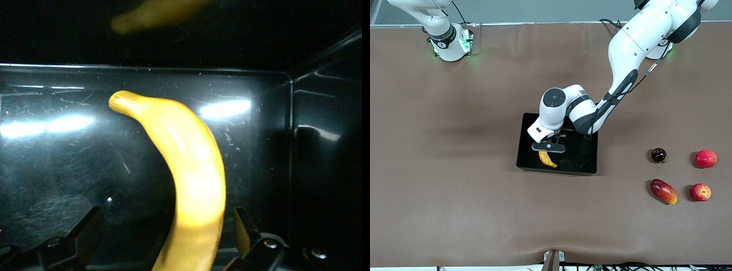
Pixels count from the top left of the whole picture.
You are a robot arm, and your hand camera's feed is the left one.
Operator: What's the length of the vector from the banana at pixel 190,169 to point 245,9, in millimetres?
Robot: 92 millimetres
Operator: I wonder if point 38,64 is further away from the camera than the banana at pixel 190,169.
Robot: Yep
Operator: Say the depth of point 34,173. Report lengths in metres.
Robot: 0.170 metres
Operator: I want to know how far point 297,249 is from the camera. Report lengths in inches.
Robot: 6.9 inches
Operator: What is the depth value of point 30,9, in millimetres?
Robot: 105 millimetres
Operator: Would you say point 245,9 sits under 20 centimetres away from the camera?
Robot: Yep
